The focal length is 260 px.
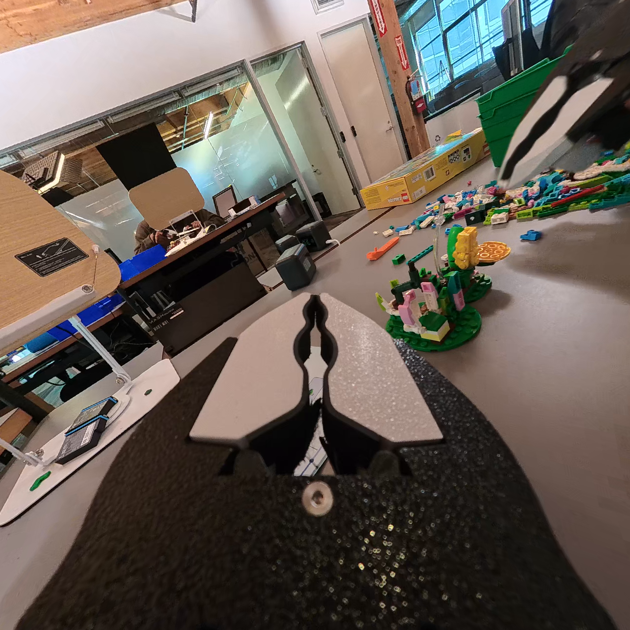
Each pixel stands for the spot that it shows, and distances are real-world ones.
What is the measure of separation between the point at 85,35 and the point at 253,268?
2.848 m

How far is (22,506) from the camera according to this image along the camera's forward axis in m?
0.291

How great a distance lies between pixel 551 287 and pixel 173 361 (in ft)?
1.713

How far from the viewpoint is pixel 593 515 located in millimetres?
102

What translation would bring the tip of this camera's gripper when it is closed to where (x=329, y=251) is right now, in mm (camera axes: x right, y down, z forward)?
(34, -137, 464)

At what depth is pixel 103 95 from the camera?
2.854m

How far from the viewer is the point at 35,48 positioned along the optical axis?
2557 millimetres

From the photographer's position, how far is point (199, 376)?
0.080 metres

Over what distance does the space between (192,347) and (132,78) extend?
13.263ft

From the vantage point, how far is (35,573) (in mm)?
209

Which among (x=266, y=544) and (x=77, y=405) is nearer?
(x=266, y=544)

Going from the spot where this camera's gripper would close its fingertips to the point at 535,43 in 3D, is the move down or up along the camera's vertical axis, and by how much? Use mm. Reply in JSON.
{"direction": "up", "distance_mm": 1399}

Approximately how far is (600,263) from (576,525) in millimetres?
198

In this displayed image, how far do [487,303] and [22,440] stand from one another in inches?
33.88

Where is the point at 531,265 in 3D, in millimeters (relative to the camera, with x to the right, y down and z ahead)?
(195, -45, 239)

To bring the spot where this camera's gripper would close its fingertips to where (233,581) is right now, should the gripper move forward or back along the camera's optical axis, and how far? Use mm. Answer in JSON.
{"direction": "back", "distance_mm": 104}

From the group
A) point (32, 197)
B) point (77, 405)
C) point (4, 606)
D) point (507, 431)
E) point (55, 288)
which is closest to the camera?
point (507, 431)

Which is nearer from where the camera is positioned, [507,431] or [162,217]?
[507,431]

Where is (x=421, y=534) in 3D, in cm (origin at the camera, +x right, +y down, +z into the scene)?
(1.8, 3.7, 4.5)

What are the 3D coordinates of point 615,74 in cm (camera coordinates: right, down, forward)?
(23.7, -19.0, 20.9)

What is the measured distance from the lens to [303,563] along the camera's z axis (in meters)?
0.042

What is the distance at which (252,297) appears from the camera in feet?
2.054

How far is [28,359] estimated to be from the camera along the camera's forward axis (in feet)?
4.775

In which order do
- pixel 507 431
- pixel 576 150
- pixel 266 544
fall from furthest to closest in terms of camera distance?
pixel 576 150 > pixel 507 431 > pixel 266 544

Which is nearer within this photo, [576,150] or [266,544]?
[266,544]

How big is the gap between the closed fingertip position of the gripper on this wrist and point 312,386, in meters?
0.123

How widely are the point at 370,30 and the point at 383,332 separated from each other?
5.961m
